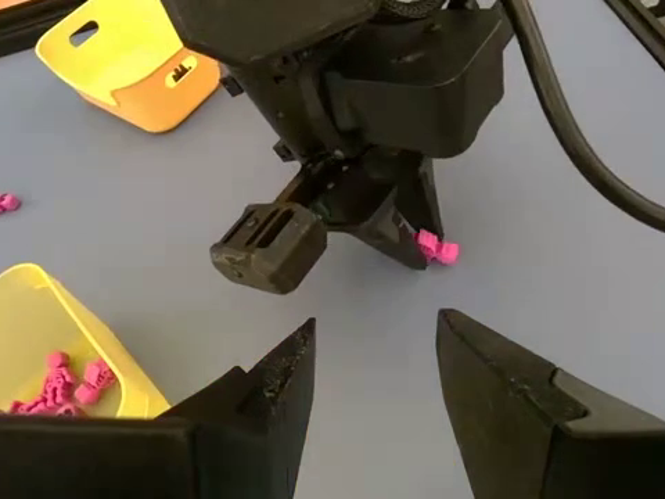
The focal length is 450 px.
(1) How far into the scene is the spot at (313,72), counting from the camera? Give it in inches. Round it.
Solution: 7
(2) How far into the scene is the spot at (595,117), counting from the camera? Give it in inches. Round it.
Solution: 12
(3) How far into the scene is the spot at (53,302), counting from the camera? Give it in inches. Round it.
Solution: 11
(4) How far into the scene is the spot at (628,53), counting from the camera? Give it in inches. Round it.
Solution: 13
(5) How far into the scene is the spot at (542,232), counting from the camera? Give it in inches. Round it.
Solution: 10
(6) How far into the scene is the spot at (514,358), counting from the camera? Give it in inches. Round it.
Solution: 3
